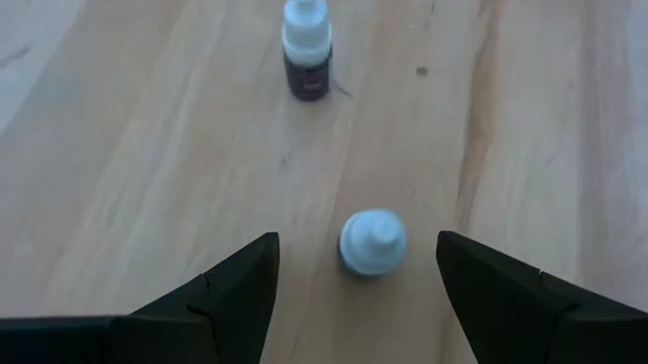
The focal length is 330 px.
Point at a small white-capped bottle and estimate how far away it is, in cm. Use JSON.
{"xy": [307, 33], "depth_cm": 10.8}
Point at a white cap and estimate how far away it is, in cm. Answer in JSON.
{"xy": [372, 237], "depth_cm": 8.4}
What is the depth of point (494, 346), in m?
0.076
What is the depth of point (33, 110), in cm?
13.9
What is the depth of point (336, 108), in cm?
14.2
